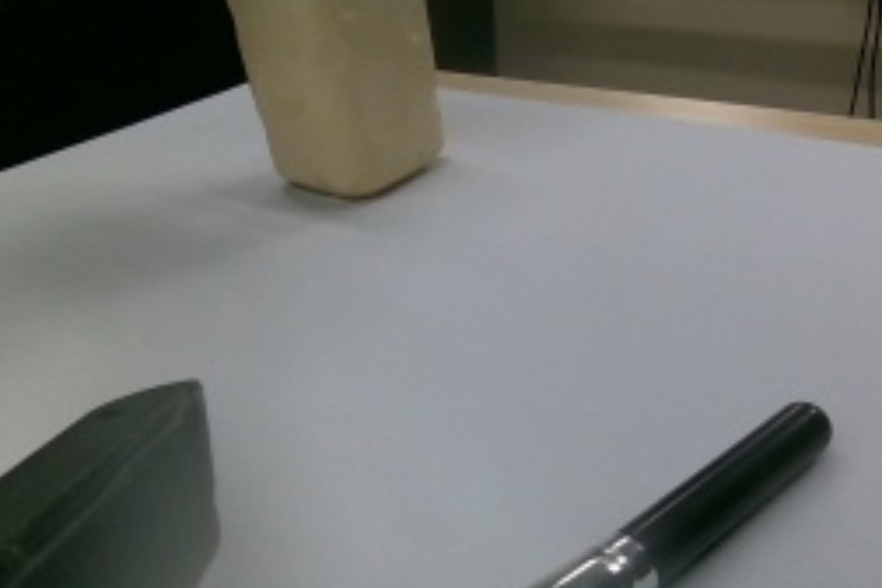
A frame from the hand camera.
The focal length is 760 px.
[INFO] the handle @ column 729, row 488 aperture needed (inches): 0.6
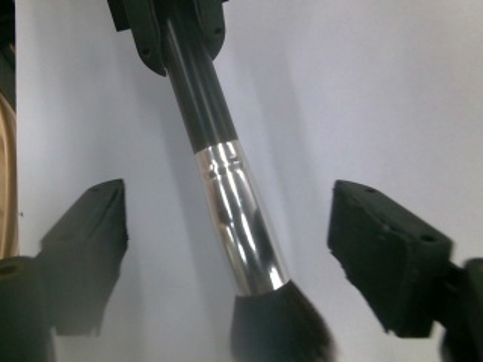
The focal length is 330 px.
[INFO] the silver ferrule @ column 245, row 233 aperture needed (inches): 0.6
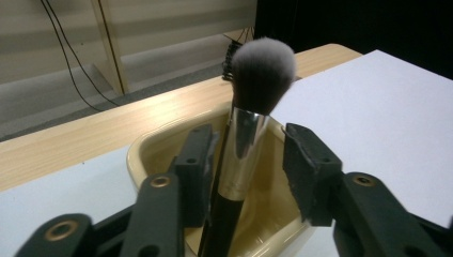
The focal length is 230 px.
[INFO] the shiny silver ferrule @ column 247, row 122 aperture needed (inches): 0.6
